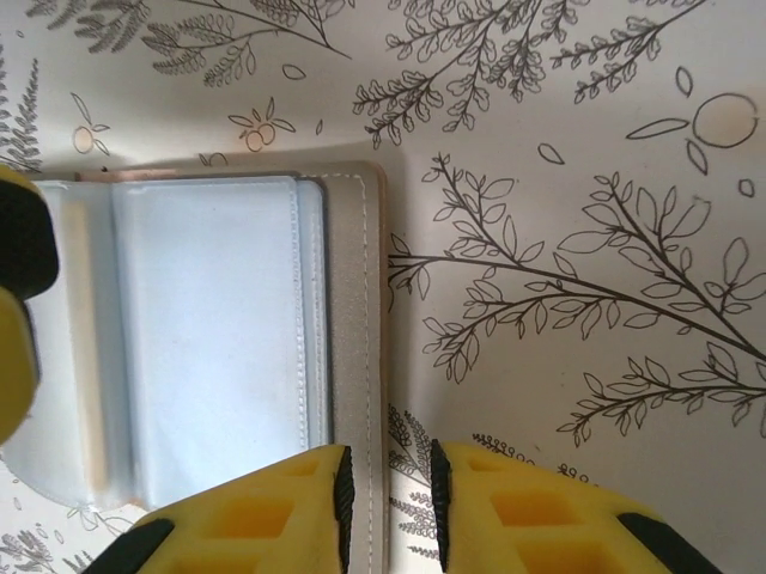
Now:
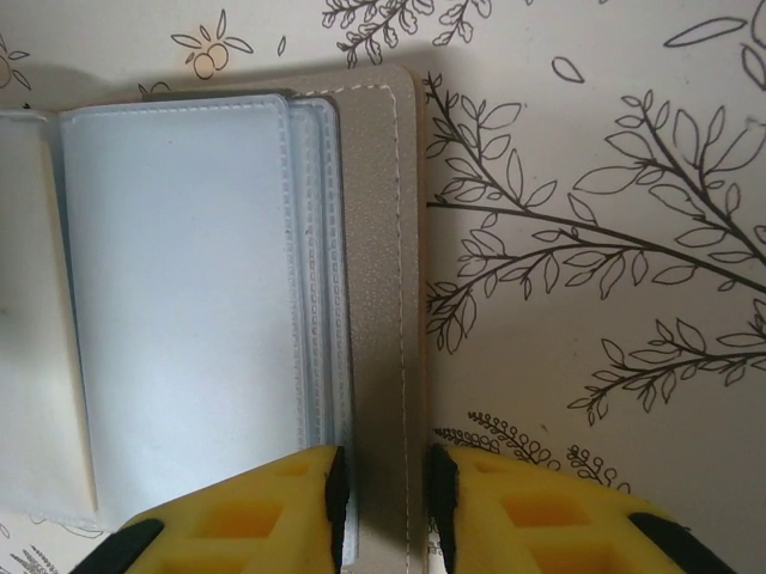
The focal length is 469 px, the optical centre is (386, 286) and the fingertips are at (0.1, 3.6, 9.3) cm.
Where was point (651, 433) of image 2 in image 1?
[627, 454]
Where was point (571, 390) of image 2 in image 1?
[559, 416]
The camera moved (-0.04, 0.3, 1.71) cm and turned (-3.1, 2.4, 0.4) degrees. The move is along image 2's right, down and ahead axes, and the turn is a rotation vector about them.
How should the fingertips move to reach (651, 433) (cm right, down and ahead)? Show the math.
Match in image 1: (627, 454)
Lens distortion: small
Without the rotation = (627, 454) rotated by (3.1, -2.4, -0.4) degrees = (600, 421)
Parallax in x = 600 - 651 = -51 px
Pixels from centre = 600 - 386 = 214 px
Depth = (focal length · move right - pixels from centre · move ahead) / parallax = (469 · (-0.04) - 214 · 1.71) / (-51) = (-18.76 - 365.94) / (-51) = -384.7 / (-51) = 7.5 cm
Right of the camera = (x - centre x) · depth / focal length = (651 - 386) · 7.5 / 469 = 4.2 cm
Down from the camera = (y - centre y) · depth / focal length = (433 - 286) · 7.5 / 469 = 2.4 cm
Offset = (right, down, depth) - fingertips = (4.2, 2.4, 7.5) - (0.1, 3.6, 9.3) = (4.1, -1.2, -1.8) cm
Between the fingers? maybe
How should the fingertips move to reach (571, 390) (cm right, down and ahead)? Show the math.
Match in image 1: (559, 416)
Lens distortion: small
Without the rotation = (559, 416) rotated by (3.1, -2.4, -0.4) degrees = (536, 386)
Parallax in x = 536 - 571 = -35 px
Pixels from centre = 536 - 386 = 150 px
Depth = (focal length · move right - pixels from centre · move ahead) / parallax = (469 · (-0.04) - 150 · 1.71) / (-35) = (-18.76 - 256.5) / (-35) = -275.26 / (-35) = 7.9 cm
Right of the camera = (x - centre x) · depth / focal length = (571 - 386) · 7.9 / 469 = 3.1 cm
Down from the camera = (y - centre y) · depth / focal length = (390 - 286) · 7.9 / 469 = 1.8 cm
Offset = (right, down, depth) - fingertips = (3.1, 1.8, 7.9) - (0.1, 3.6, 9.3) = (3.0, -1.8, -1.4) cm
Between the fingers? no
